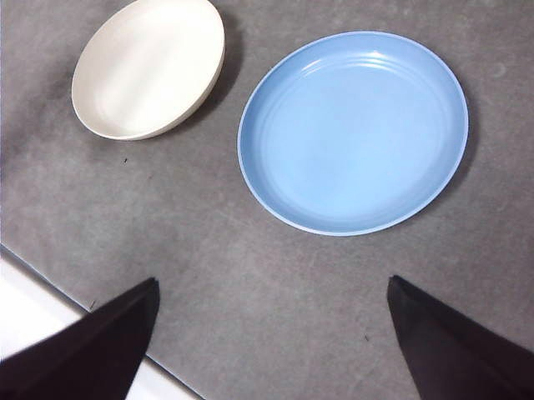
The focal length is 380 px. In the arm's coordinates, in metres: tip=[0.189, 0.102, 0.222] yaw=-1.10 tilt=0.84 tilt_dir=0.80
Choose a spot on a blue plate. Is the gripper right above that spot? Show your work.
Blue plate: at (353, 135)
Where the gripper would land: (359, 334)
Offset right in the image ≈ 0.011 m
Offset up in the image ≈ 0.174 m
Image right, in the arm's axes = (cos(yaw), sin(yaw)) = (cos(-1.10), sin(-1.10)) = (0.454, -0.891)
Image up, in the arm's axes = (-sin(yaw), cos(yaw)) = (0.891, 0.454)
Move = offset right × image right + offset up × image up = 0.011 × (0.454, -0.891) + 0.174 × (0.891, 0.454) = (0.160, 0.069) m
New position = tip + move = (0.189, 0.102) + (0.160, 0.069) = (0.349, 0.171) m
Distance to move = √(0.160² + 0.069²) = 0.174 m
Lined up (within 0.02 m)? 0.174 ≥ 0.02, so no
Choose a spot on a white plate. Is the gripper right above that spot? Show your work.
White plate: at (148, 67)
Where the gripper would land: (359, 334)
Offset right in the image ≈ -0.223 m
Offset up in the image ≈ 0.307 m
Image right, in the arm's axes = (cos(yaw), sin(yaw)) = (cos(-1.10), sin(-1.10)) = (0.454, -0.891)
Image up, in the arm's axes = (-sin(yaw), cos(yaw)) = (0.891, 0.454)
Move = offset right × image right + offset up × image up = -0.223 × (0.454, -0.891) + 0.307 × (0.891, 0.454) = (0.172, 0.338) m
New position = tip + move = (0.189, 0.102) + (0.172, 0.338) = (0.361, 0.440) m
Distance to move = √(0.172² + 0.338²) = 0.379 m
Lined up (within 0.02 m)? 0.379 ≥ 0.02, so no
